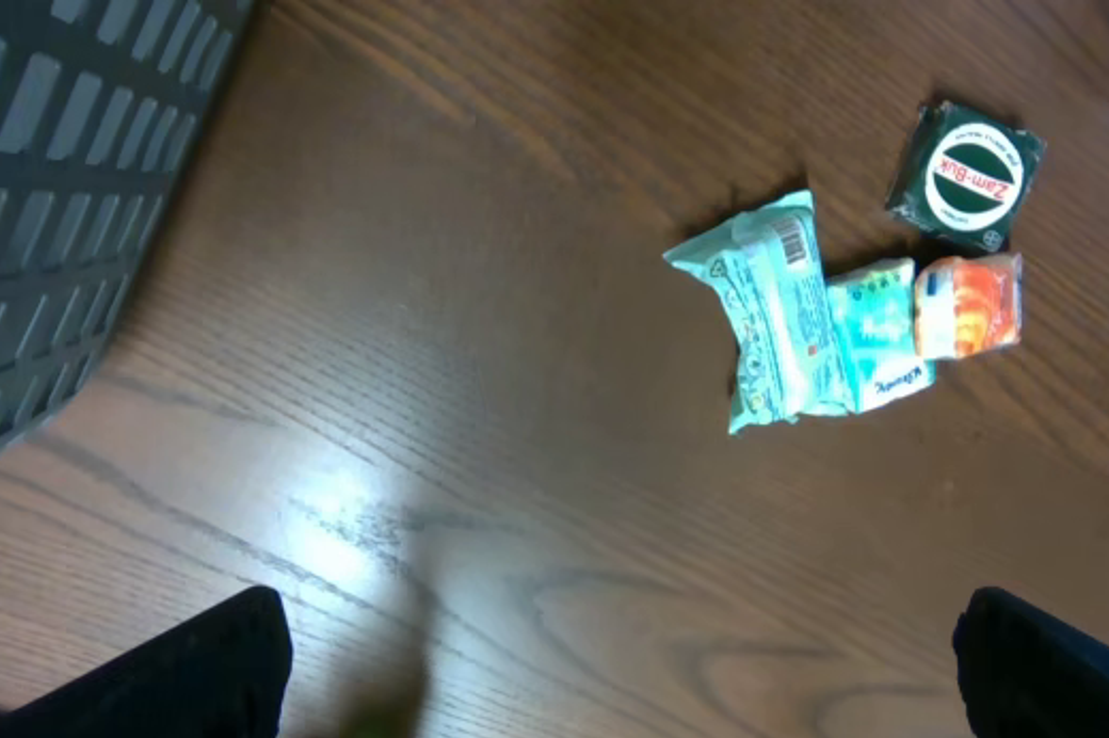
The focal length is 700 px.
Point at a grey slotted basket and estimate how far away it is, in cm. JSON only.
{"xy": [73, 82], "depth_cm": 20.0}
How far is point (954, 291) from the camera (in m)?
0.357
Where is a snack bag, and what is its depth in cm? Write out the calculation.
Position in the image: (969, 321)
Edges: (915, 306), (1020, 306)
Size in pixels = 1020 − 915 = 105 px
True size ≈ 5.8 cm
Depth = focal length × true size ÷ size in pixels = 700 × 5.8 ÷ 105 = 38.7 cm
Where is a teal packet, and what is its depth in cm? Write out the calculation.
Position in the image: (751, 257)
Edges: (737, 216), (774, 421)
Size in pixels = √((774 − 737)² + (421 − 216)²) = 208 px
True size ≈ 10.8 cm
Depth = focal length × true size ÷ size in pixels = 700 × 10.8 ÷ 208 = 36.3 cm
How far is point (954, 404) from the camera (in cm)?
42.4
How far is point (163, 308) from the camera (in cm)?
33.2
